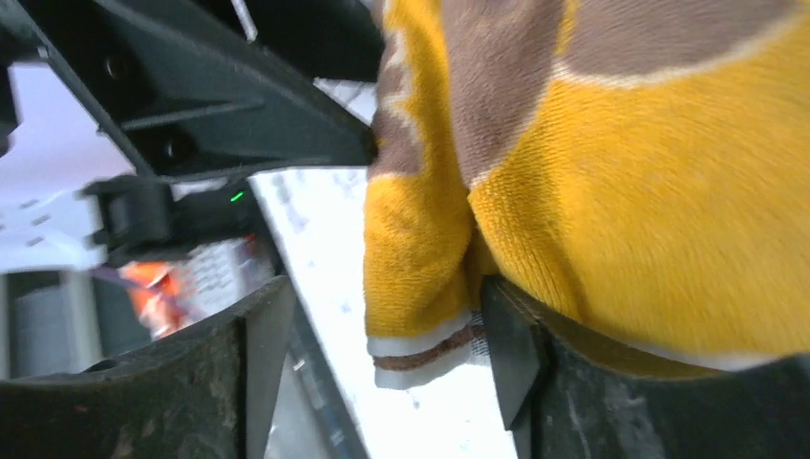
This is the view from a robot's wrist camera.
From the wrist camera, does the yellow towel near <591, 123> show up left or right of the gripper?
right
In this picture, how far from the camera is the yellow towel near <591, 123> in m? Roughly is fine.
0.11 m
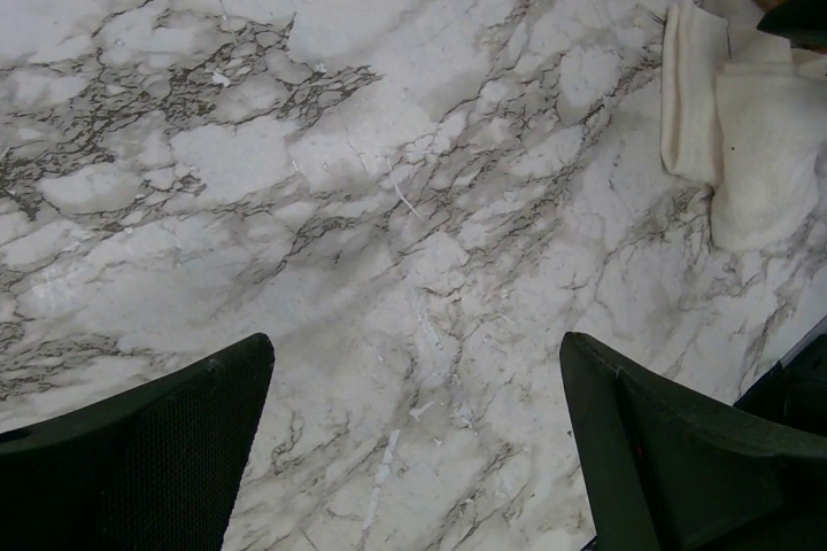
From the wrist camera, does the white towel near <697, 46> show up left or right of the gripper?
right
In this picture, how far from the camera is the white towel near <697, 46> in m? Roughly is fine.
0.44 m
